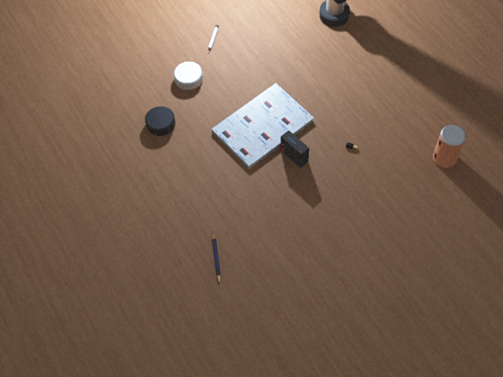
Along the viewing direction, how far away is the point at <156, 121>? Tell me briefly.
Roughly 6.8 ft.
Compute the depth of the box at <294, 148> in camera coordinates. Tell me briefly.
Maybe 6.5 ft.
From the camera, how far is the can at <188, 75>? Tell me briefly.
The depth is 7.1 ft.
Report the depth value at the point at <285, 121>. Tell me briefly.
It's roughly 6.8 ft from the lens.
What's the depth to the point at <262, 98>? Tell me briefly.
About 7.0 ft from the camera.
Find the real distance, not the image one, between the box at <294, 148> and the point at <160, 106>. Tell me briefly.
~1.4 ft
